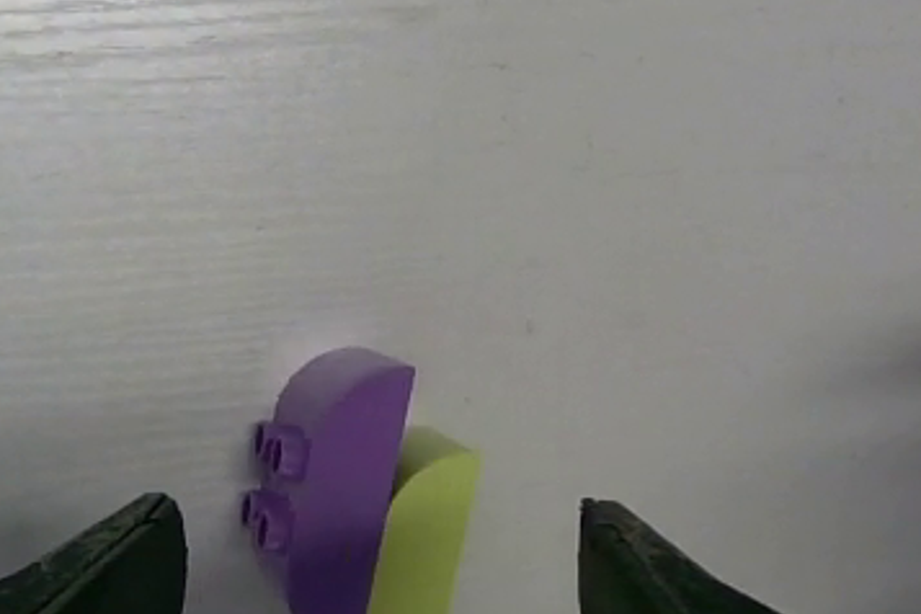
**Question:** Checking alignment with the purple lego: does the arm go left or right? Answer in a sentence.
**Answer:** The answer is left.

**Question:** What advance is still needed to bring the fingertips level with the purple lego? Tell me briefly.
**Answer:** 4.2 cm along the approach axis.

